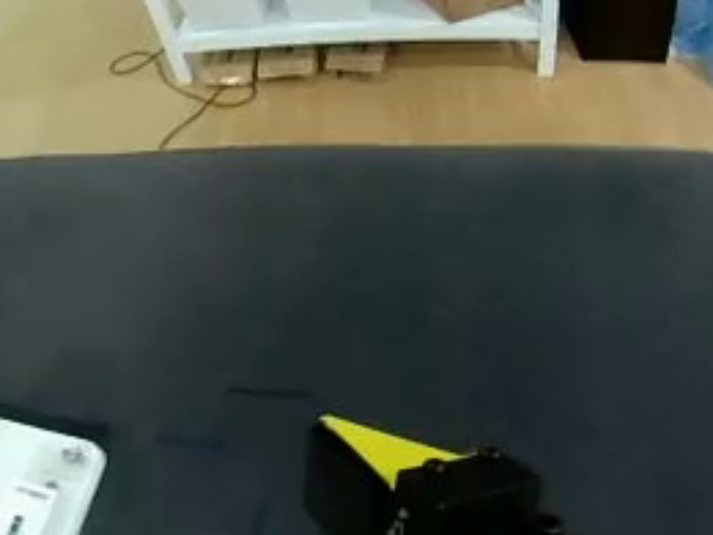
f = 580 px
Could you check if the spot at pixel (344, 476) is closer to the camera than 6cm?

no

Could you check if the spot at pixel (396, 377) is closer to the camera than 40cm?

yes

Could you check if the spot at pixel (31, 379) is closer to the camera than 10cm?

no

Could you check if the spot at pixel (209, 437) is closer to the camera than 16cm?

no

Could you check if the spot at pixel (566, 102) is closer to the camera than 60cm?

no

